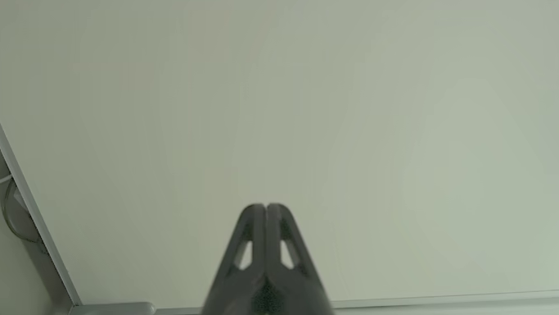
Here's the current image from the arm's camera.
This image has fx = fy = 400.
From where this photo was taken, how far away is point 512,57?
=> 620 mm
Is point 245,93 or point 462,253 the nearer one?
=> Point 245,93
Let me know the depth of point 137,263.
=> 808 mm
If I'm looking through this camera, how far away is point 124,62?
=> 607 mm
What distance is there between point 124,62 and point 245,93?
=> 184 mm
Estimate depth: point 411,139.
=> 685 mm
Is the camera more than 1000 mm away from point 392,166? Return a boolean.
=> False
